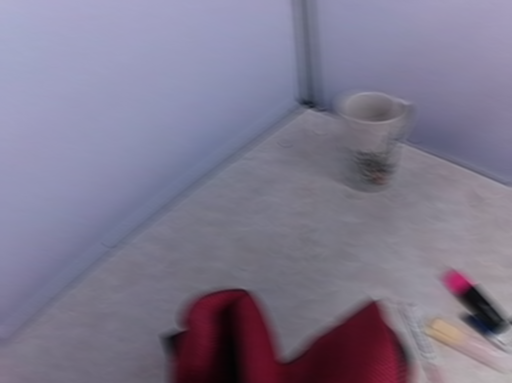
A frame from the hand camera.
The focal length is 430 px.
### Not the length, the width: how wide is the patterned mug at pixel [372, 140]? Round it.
around 4 in

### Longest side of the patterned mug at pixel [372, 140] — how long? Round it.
around 6 in

